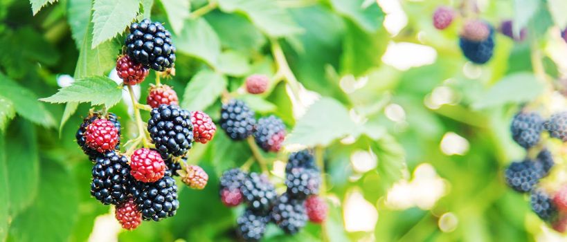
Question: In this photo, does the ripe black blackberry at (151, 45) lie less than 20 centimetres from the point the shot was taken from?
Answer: Nope

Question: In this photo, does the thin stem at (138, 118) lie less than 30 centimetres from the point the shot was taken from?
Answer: Nope

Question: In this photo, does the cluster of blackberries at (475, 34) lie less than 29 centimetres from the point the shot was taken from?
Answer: Nope

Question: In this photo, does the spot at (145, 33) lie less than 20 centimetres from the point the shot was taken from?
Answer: Nope

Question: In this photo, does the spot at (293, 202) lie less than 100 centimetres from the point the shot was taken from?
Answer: Yep

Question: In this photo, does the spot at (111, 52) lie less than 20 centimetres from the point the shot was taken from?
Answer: Nope

